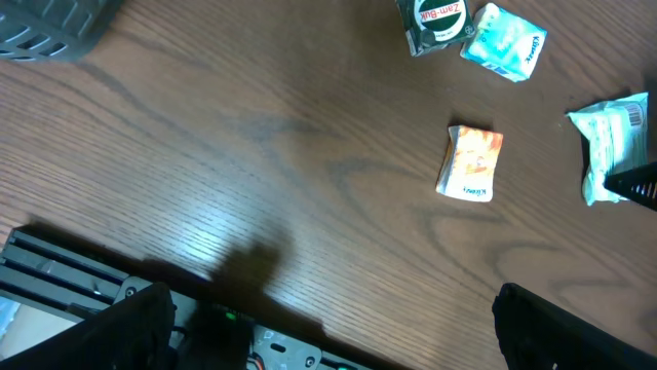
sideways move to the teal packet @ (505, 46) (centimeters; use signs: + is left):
-17.8
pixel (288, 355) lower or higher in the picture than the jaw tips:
lower
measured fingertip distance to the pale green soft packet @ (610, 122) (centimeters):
44.6
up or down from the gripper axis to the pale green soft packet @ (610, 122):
down
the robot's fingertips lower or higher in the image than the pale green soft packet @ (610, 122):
lower
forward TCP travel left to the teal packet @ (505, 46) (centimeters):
29.5
